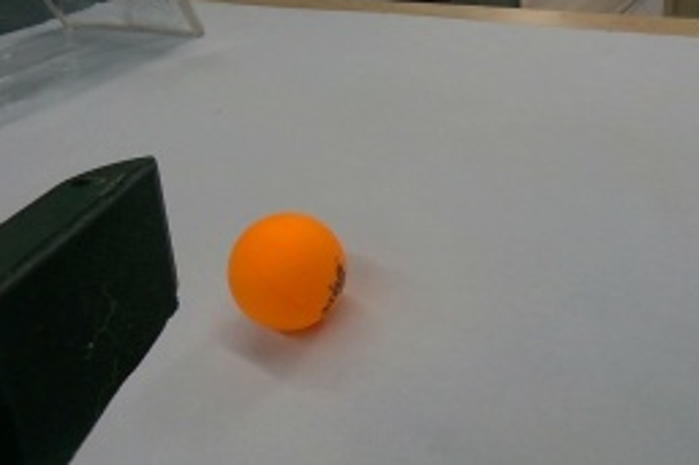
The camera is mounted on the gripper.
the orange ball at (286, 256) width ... 3.8 centimetres
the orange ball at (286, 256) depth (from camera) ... 19.2 centimetres
